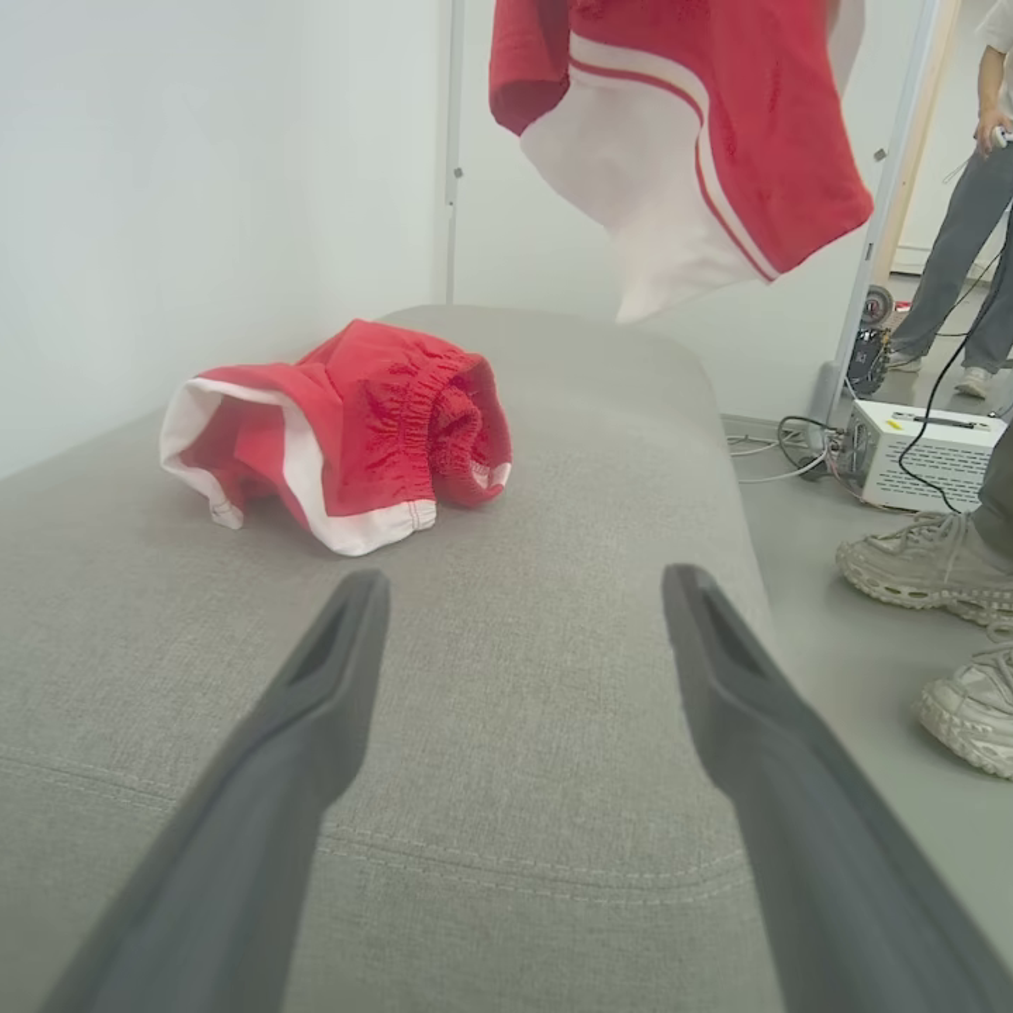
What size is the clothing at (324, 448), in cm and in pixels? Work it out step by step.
Real span: about 17.5 cm
Endpoints: (199, 491), (496, 391)
Span in pixels = sqrt((496 - 199)^2 + (491 - 391)^2) = 313 px
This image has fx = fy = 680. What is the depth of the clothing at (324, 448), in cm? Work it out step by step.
Depth = focal length * real span / span in pixels = 680 * 17.5 / 313 = 38.0 cm
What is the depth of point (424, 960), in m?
0.25
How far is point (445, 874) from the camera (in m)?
0.26
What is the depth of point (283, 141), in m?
0.87
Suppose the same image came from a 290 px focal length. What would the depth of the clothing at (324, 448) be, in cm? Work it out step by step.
Depth = focal length * real span / span in pixels = 290 * 17.5 / 313 = 16.2 cm
